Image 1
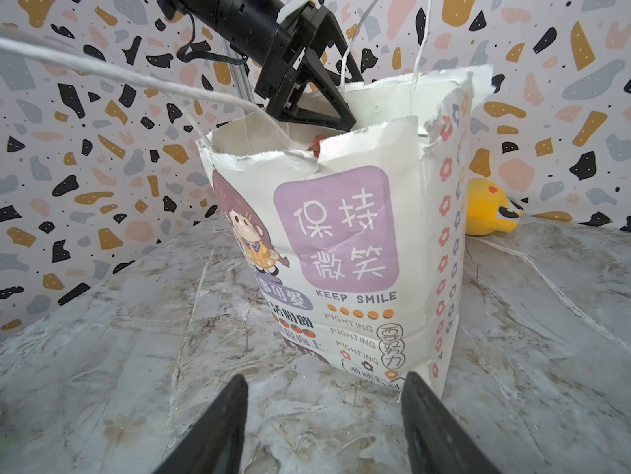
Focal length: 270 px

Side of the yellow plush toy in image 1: right.
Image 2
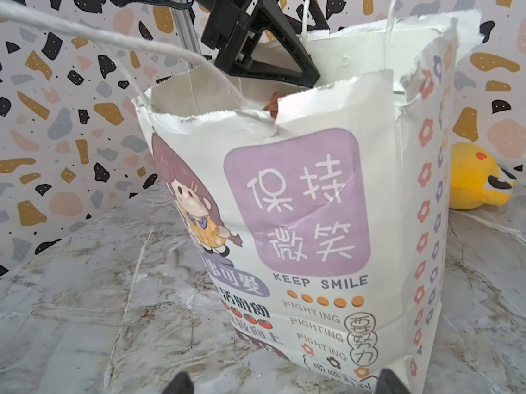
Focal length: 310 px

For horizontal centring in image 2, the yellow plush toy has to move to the left.
